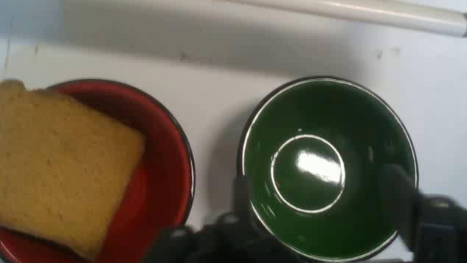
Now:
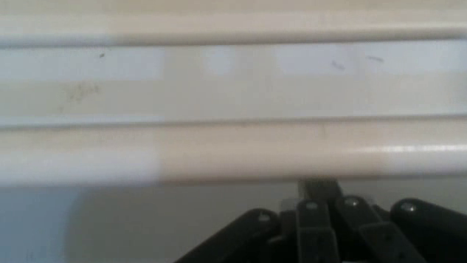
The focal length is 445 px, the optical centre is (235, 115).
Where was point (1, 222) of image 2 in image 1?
[48, 13]
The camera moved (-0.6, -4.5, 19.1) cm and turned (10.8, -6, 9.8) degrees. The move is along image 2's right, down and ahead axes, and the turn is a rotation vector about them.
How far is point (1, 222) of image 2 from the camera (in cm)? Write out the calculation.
Match in image 1: (48, 13)
Lens distortion: small
Corrected for the turn = (48, 13) rotated by (-10.8, 6, -9.8) degrees = (97, 128)
Parallax in x = 97 - 1 = 96 px
Pixels from centre = 97 - 235 = -138 px
Depth = (focal length · move right - pixels from centre · move ahead) / parallax = (445 · (-0.6) - (-138) · 19.1) / 96 = (-267 - (-2635.8)) / 96 = 2368.8 / 96 = 24.7 cm
